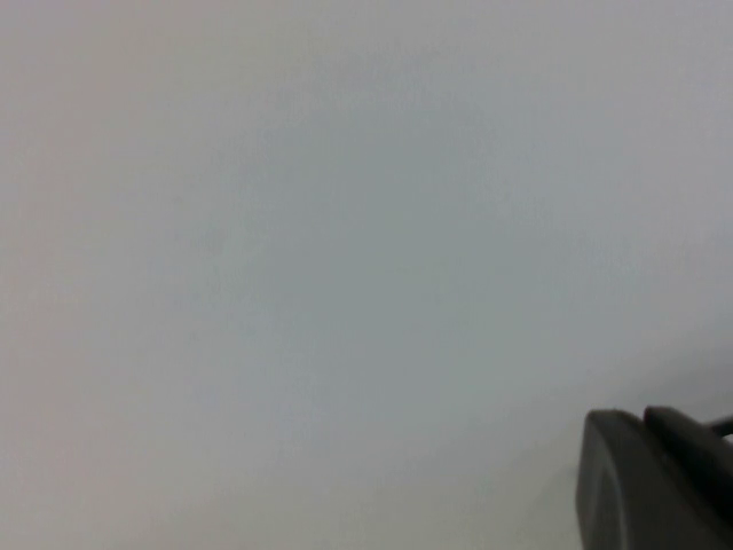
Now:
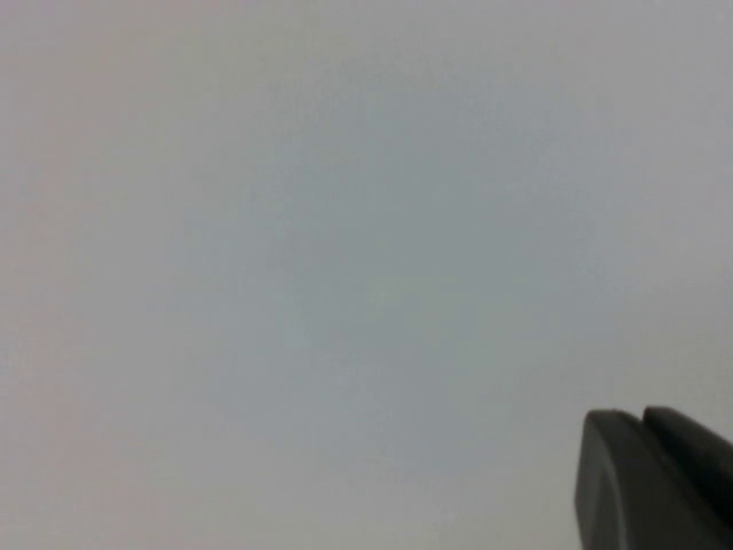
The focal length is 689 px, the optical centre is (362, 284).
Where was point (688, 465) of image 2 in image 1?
on the gripper
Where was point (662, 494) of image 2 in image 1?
on the gripper
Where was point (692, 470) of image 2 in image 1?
on the gripper
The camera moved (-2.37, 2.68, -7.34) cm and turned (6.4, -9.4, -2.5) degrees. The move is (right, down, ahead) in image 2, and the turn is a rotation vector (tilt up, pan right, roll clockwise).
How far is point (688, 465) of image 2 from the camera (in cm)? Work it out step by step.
Match in image 1: it moves with the camera, so can't triangulate
Depth ≈ 9.3 cm
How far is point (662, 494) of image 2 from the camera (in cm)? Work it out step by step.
Match in image 1: it moves with the camera, so can't triangulate
Depth ≈ 8.3 cm
